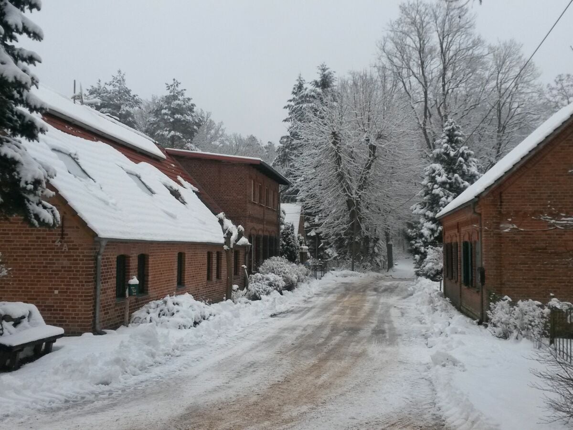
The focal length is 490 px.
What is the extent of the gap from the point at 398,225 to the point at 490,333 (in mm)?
31031

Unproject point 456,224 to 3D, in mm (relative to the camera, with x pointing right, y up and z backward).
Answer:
(6163, -338, -17625)

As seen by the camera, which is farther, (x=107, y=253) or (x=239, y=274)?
(x=239, y=274)

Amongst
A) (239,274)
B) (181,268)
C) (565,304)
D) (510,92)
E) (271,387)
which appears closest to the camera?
(271,387)

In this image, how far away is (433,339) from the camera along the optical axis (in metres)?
12.0

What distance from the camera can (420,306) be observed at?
63.4 feet

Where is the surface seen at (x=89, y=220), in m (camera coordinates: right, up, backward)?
(-4.46, -0.12, -11.00)

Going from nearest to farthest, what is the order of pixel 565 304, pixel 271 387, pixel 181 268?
pixel 271 387, pixel 565 304, pixel 181 268

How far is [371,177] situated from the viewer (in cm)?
3900

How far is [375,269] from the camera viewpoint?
41.2 metres

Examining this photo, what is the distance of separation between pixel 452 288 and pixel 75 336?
544 inches

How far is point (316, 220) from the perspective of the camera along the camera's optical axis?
143 ft

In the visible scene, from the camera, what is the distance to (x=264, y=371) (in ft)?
30.2

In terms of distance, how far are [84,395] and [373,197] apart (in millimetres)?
33546

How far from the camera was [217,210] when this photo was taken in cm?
2423

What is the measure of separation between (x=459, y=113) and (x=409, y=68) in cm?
602

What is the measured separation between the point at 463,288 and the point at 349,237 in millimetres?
24873

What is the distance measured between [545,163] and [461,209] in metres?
3.11

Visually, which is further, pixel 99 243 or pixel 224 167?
pixel 224 167

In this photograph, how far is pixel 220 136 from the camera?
7075 cm

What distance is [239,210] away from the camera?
82.3ft

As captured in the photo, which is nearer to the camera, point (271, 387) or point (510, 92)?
point (271, 387)

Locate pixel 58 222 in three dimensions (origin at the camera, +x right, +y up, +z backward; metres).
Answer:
(-3.99, -0.13, -8.50)
